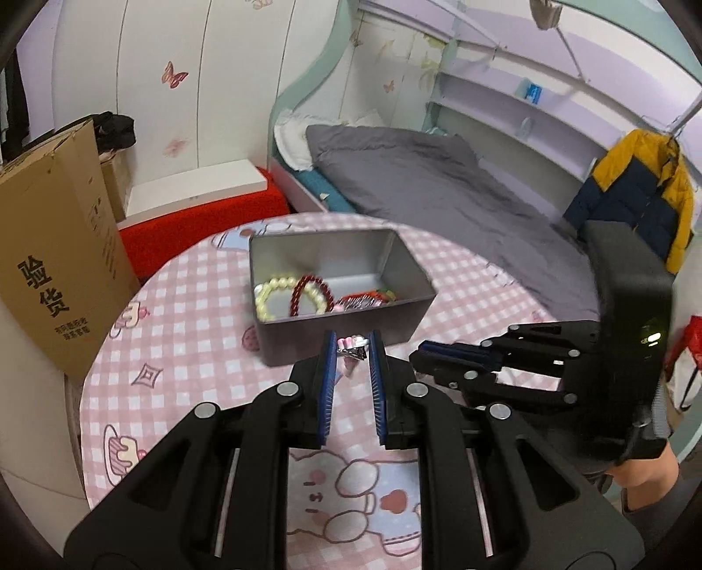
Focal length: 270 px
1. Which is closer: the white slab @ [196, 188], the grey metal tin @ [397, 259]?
grey metal tin
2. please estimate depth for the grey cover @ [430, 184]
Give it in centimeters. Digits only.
104.4
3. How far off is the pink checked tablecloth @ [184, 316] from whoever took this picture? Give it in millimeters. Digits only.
220
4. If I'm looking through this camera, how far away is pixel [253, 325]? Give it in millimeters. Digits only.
233
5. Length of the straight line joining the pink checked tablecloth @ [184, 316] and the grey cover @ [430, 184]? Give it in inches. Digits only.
40.6
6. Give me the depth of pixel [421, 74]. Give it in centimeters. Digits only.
141.4
